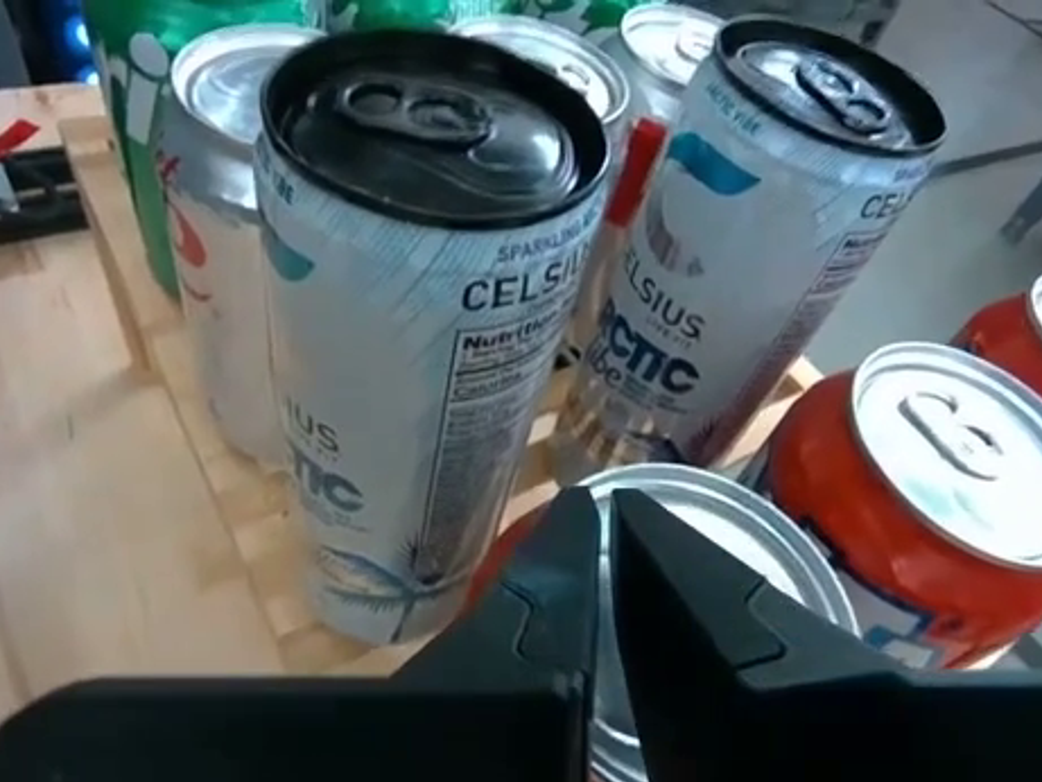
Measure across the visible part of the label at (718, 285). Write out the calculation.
Real size: about 5.0 cm
Endpoints: (628, 245), (814, 328)
Size in the image = sqrt((814 - 628)^2 + (328 - 245)^2) = 204 px
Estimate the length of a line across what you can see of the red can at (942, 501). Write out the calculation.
Real size: about 5.9 cm
Endpoints: (845, 371), (1035, 624)
Size in the image = sqrt((1035 - 845)^2 + (624 - 371)^2) = 316 px
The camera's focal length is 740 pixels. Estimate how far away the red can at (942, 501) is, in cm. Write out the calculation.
Depth = focal length * real size / size in the image = 740 * 5.9 / 316 = 13.8 cm
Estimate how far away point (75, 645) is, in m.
0.35
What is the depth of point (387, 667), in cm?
21.1
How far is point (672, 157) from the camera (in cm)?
16.8
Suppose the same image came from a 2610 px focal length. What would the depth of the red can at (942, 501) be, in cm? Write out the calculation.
Depth = focal length * real size / size in the image = 2610 * 5.9 / 316 = 48.7 cm
